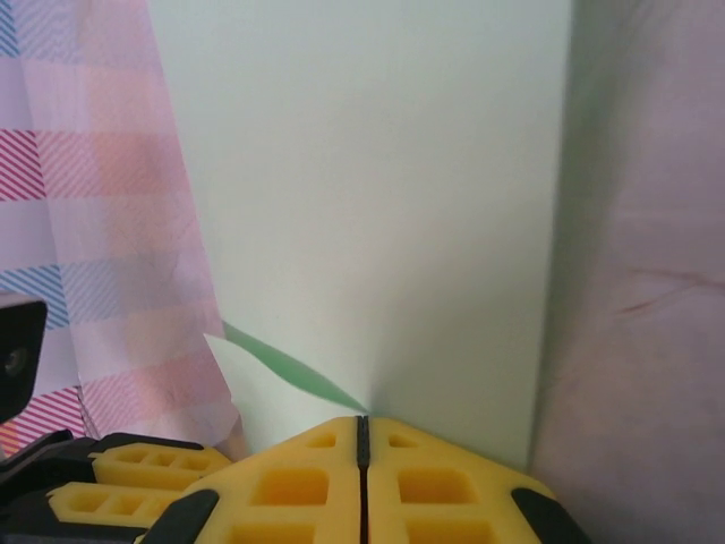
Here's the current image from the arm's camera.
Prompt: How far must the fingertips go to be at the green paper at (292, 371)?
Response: Looks like 3.7 centimeters.

